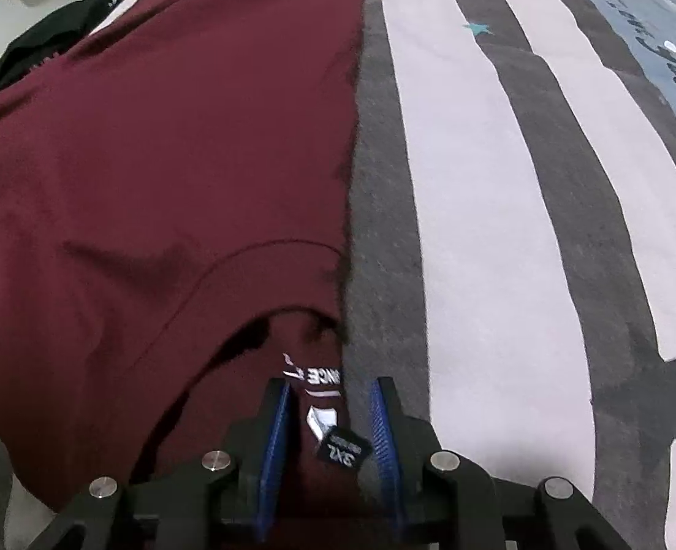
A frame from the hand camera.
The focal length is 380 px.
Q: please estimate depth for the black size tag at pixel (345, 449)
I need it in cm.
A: About 10.9 cm
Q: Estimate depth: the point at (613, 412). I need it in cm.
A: About 10.2 cm
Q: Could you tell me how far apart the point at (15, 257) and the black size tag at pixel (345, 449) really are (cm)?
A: About 20.0 cm
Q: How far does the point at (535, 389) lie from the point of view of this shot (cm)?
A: About 11.1 cm
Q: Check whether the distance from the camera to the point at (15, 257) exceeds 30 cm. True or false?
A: False
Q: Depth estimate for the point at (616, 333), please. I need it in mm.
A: About 113 mm
